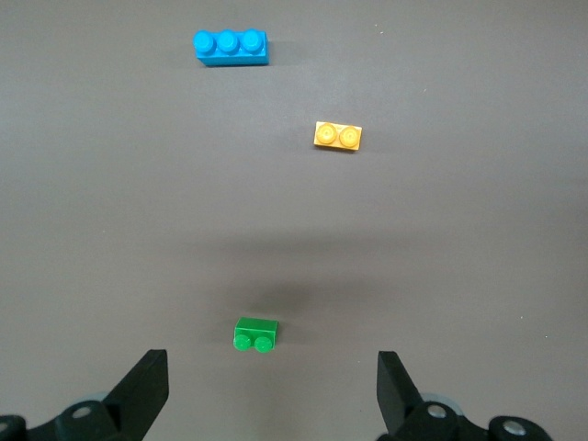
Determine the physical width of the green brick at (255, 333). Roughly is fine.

Roughly 6 centimeters.

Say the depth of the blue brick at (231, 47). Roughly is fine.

Approximately 46 centimeters.

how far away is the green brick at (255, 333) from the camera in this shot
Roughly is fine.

That's 55 centimeters.

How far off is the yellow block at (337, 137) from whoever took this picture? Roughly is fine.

About 48 centimeters.

